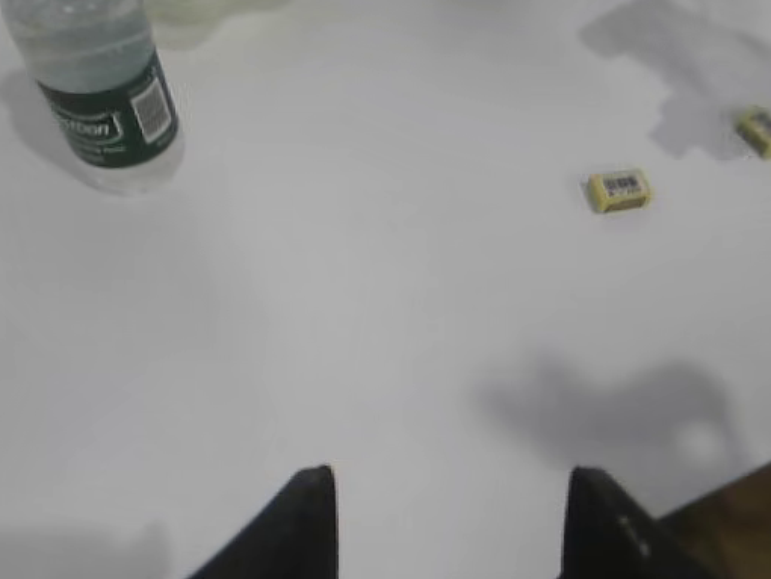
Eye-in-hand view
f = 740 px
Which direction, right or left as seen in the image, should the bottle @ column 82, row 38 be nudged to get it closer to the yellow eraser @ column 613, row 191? right
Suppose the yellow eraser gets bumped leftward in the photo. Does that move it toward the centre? yes
